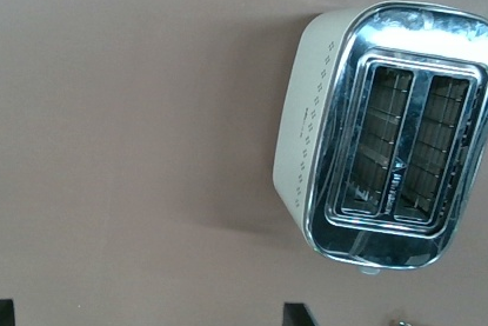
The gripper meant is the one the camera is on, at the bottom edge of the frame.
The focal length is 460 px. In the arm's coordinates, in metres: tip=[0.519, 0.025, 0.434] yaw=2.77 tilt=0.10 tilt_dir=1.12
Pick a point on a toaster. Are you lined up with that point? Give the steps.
Toaster: at (398, 152)
Going straight down, the gripper lands at: (173, 122)
Gap right in the image ~ 0.210 m
Gap up in the image ~ -0.003 m
Image right, in the arm's axes = (cos(yaw), sin(yaw)) = (cos(2.77), sin(2.77)) = (-0.932, 0.363)
Image up, in the arm's axes = (-sin(yaw), cos(yaw)) = (-0.363, -0.932)
Move = gap right * image right + gap up * image up = 0.210 * (-0.932, 0.363) + (-0.003) * (-0.363, -0.932) = (-0.195, 0.079) m
Goal = tip + move = (0.519, 0.025) + (-0.195, 0.079) = (0.324, 0.104) m
Length of the move = sqrt((-0.195)**2 + 0.079**2) = 0.210 m
Lined up (within 0.02 m)? 0.210 >= 0.02, so no
